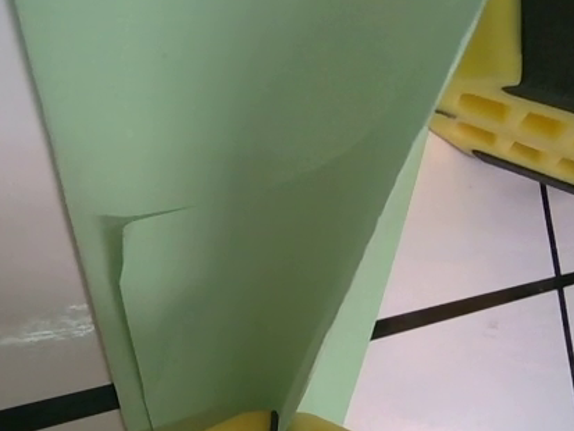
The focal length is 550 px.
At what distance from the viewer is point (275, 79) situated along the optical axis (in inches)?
4.32

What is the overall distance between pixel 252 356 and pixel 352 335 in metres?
0.027

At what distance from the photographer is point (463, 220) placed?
147 millimetres

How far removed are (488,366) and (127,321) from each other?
0.100 meters

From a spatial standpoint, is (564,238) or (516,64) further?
(564,238)

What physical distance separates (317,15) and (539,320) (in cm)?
11.0

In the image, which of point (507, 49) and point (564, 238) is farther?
point (564, 238)

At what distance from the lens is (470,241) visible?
0.147m

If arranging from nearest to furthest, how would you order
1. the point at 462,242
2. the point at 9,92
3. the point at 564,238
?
the point at 9,92 → the point at 462,242 → the point at 564,238

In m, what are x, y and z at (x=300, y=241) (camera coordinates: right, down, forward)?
(0.003, 0.005, 0.109)

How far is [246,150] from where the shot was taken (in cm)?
10.4

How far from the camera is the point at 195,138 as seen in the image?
0.324ft

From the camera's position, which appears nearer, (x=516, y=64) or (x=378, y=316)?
(x=516, y=64)

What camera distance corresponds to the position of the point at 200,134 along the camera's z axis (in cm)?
10.0

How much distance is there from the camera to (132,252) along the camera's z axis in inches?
3.51

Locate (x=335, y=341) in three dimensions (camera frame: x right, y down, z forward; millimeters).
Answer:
(10, 27, 116)

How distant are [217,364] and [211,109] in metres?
0.046

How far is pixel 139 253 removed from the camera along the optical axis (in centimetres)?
9.0

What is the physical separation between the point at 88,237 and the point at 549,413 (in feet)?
0.461

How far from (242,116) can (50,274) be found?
4.6 cm

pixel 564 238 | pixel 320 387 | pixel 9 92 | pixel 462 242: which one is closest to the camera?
pixel 9 92

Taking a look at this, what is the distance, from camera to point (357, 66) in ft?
0.395

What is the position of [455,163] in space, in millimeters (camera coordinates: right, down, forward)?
(45, -14, 148)
